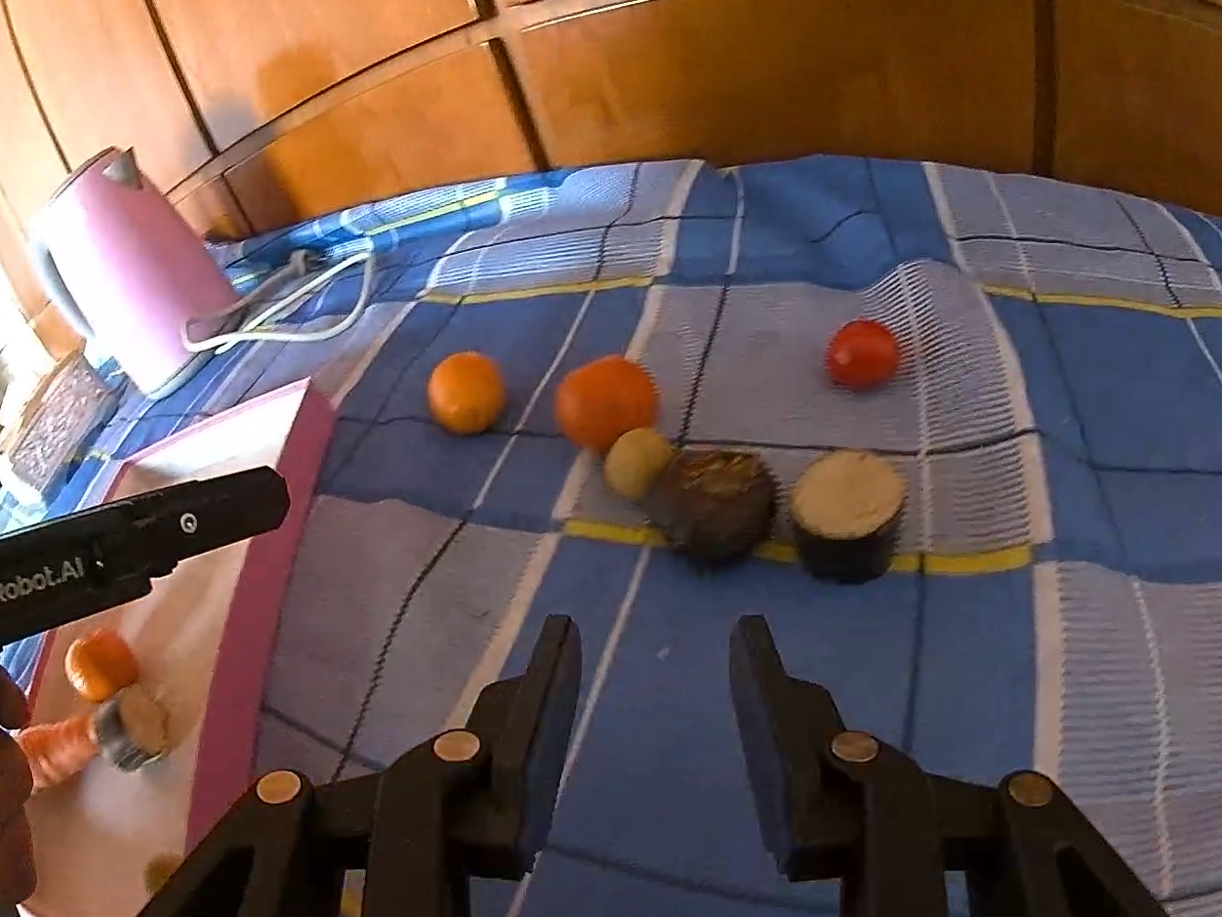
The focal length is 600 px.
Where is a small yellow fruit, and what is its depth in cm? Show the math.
Pixel: (642, 453)
Opposite edges: (613, 489), (657, 432)
Apparent size = sqrt((657 - 613)**2 + (489 - 432)**2) = 72 px
Physical size ~ 2.6 cm
Distance = focal length * physical size / apparent size = 600 * 2.6 / 72 = 21.7 cm
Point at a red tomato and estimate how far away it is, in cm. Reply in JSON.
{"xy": [864, 352], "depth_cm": 22.3}
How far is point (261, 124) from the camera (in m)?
0.43
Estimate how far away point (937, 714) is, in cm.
14.3
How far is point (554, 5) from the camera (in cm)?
33.3
